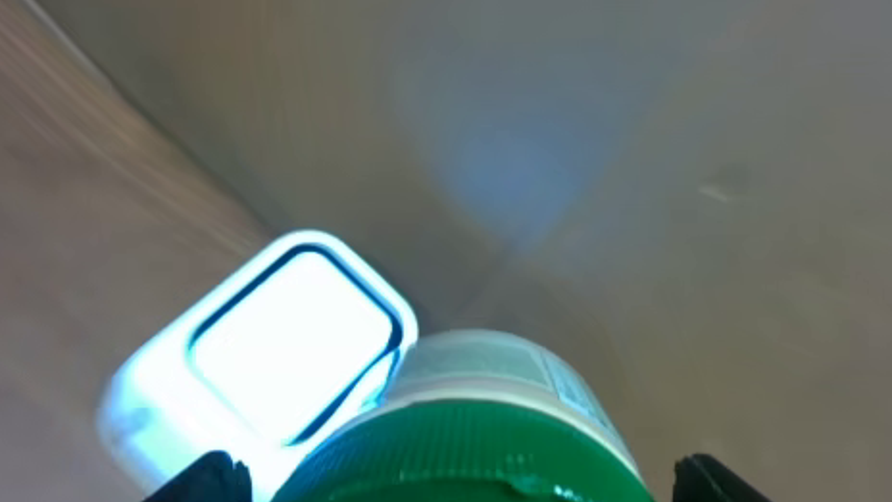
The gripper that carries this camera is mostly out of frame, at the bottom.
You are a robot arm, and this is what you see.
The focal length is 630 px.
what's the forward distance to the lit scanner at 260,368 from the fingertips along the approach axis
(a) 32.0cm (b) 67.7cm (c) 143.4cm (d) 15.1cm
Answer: d
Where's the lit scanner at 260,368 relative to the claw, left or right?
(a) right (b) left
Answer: b
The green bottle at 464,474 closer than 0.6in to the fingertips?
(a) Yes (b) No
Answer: b
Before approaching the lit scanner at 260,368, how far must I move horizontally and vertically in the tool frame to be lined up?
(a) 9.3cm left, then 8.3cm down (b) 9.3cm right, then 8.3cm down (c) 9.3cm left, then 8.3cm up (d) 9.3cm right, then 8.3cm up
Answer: a
